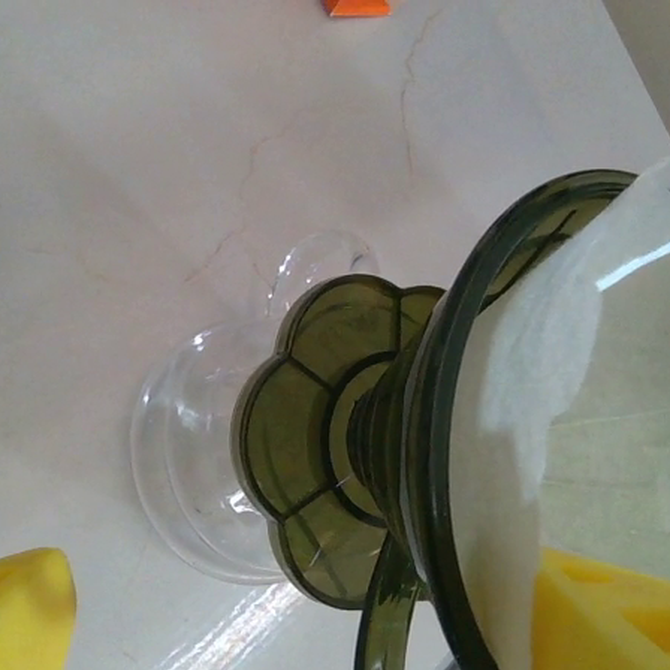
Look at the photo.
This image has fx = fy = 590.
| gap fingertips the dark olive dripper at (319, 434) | 0.07 meters |
